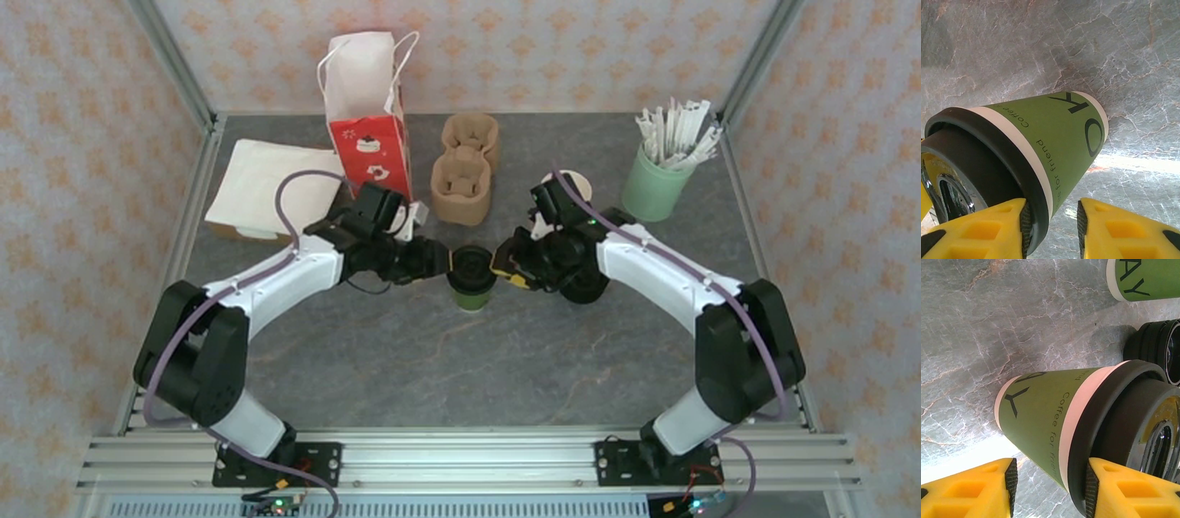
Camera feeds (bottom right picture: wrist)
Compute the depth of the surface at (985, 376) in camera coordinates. 17 centimetres
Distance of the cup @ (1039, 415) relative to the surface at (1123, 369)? 5 centimetres
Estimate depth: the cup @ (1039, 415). 12 centimetres
